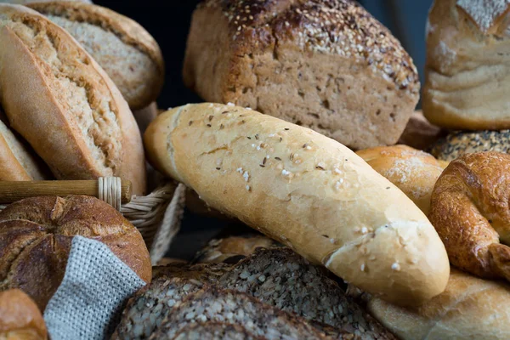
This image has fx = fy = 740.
The range from the camera to the sesame seed topped baguette seen at <303, 197> is 407 mm.
The camera sees the round bread roll seen at <406, 170> at a depth of 483 mm.
The real-world distance between the sesame seed topped baguette seen at <303, 197> and the round bread roll seen at <406, 170> is approximately 106 mm.
Point <375, 277> is at a depth of 388 mm.
The straight-line distance between point <298, 238> and point <130, 167> is 147 mm.
